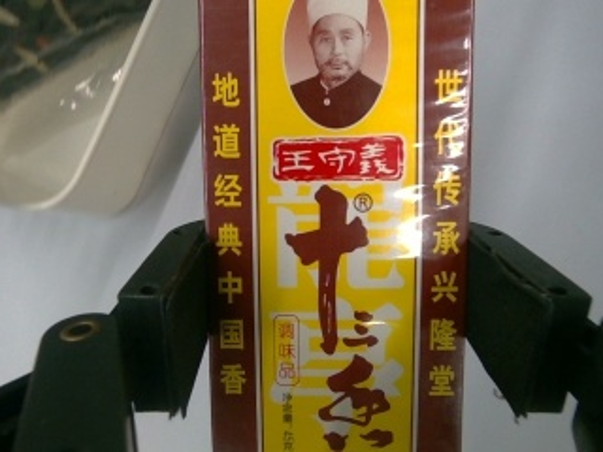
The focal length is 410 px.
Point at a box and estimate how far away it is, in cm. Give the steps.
Pixel: (336, 76)
Edge pixels: (208, 226), (468, 226)
Span in the image = 468 - 208 = 260 px
Real span ~ 5.2 cm
Distance from the camera = focal length * real span / span in the image = 410 * 5.2 / 260 = 8.2 cm
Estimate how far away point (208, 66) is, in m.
0.081
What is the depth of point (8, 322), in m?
0.237
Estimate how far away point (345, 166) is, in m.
0.081
